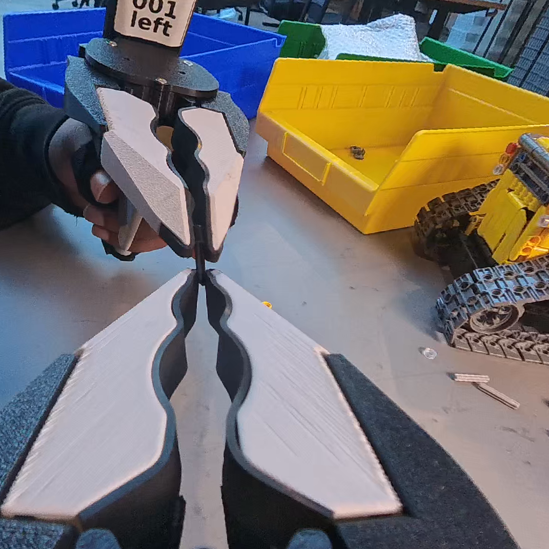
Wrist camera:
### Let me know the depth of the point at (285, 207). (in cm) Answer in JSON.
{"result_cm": 43.5}

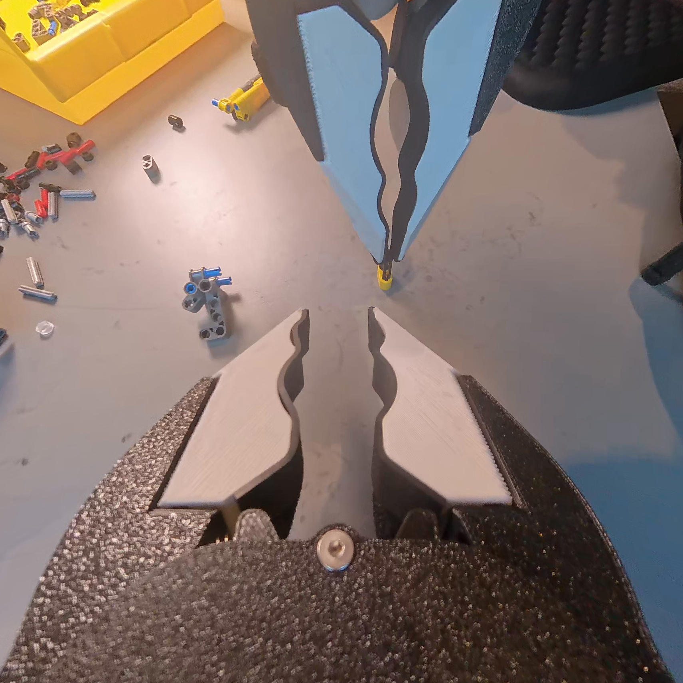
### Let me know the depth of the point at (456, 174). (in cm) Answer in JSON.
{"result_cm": 23.2}

